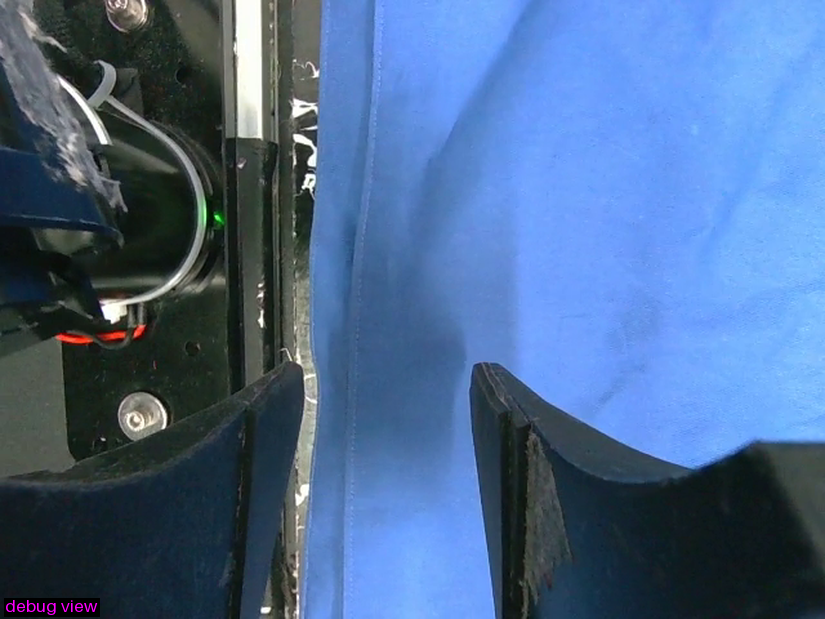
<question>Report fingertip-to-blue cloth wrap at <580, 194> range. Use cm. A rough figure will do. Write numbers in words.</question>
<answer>Nine centimetres</answer>
